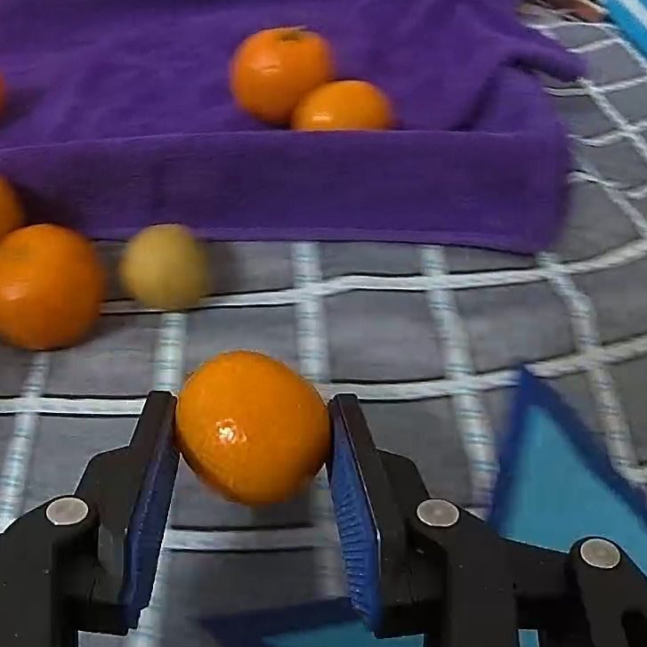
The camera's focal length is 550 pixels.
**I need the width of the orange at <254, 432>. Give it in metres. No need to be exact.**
About 0.03 m

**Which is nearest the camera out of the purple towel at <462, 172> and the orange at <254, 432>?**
The orange

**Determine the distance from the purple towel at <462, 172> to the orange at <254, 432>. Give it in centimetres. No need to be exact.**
About 11 cm

